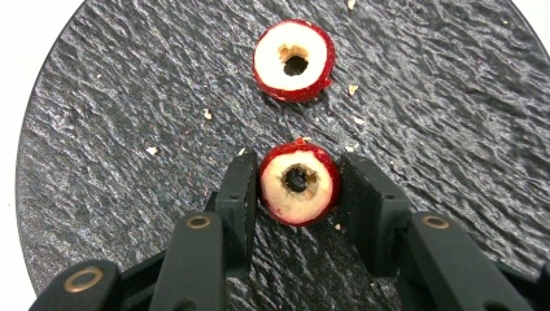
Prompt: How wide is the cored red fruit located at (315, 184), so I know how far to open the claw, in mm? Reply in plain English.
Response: The width across the cored red fruit located at (315, 184) works out to 24 millimeters.

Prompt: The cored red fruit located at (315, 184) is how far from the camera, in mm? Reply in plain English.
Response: Looking through the camera, the cored red fruit located at (315, 184) is about 82 millimeters away.

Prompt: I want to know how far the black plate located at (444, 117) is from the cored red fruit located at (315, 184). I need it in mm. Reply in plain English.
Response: The real-world distance between the black plate located at (444, 117) and the cored red fruit located at (315, 184) is approximately 61 millimeters.

